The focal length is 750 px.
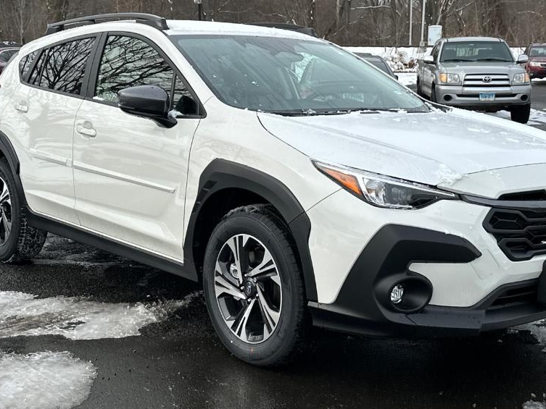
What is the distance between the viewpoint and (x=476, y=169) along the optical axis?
3.23 meters

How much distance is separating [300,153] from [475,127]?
3.76 feet

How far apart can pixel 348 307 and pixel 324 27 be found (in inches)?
2134

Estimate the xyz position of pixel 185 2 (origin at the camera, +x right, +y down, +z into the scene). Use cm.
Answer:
(-672, -1549, 5752)

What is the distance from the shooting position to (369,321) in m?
3.20

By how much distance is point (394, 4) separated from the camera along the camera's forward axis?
54.4 meters

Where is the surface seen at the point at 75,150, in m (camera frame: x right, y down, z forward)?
(-1.22, -0.33, 4.69)

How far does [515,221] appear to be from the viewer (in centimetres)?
317

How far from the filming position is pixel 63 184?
4.85 meters

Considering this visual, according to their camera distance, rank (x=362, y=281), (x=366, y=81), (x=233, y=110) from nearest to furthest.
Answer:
(x=362, y=281) → (x=233, y=110) → (x=366, y=81)

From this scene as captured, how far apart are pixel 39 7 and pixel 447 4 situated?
31.3m

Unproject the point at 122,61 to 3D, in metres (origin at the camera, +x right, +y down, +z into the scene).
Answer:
(-0.92, -0.88, 4.62)

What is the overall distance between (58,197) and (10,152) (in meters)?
0.69

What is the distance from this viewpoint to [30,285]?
5.11 m

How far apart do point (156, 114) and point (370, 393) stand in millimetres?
1786

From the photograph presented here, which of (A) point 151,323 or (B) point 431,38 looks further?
(B) point 431,38

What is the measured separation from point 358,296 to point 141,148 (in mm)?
1625

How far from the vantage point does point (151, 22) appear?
4546mm

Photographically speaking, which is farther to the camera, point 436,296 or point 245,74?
point 245,74

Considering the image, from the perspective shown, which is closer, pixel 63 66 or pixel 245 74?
pixel 245 74

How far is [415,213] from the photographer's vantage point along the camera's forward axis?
3.10 m

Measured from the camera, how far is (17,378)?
11.9 ft

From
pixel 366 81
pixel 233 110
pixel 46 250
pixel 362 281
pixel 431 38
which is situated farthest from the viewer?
pixel 431 38
